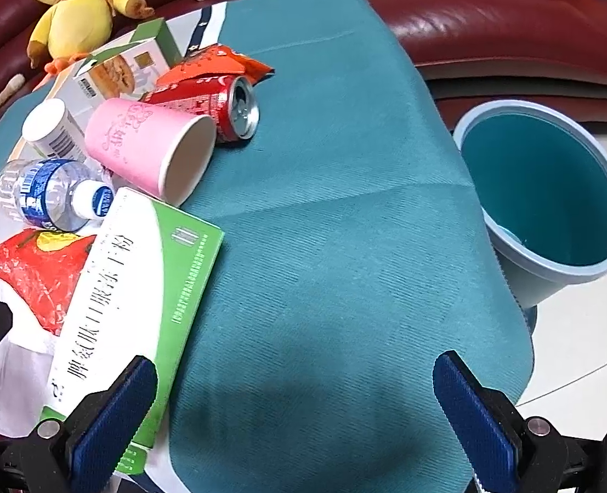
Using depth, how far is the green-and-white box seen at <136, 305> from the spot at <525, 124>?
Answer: 45.4cm
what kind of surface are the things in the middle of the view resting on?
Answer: a surface covered with teal cloth
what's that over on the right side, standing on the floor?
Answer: it's an open bucket or bin with a pale rim.
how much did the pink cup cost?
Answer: can't tell that from the photo
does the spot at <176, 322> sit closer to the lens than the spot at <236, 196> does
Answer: yes
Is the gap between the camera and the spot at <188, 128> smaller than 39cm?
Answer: yes
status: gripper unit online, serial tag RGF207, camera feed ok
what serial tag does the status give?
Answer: it's RGF207
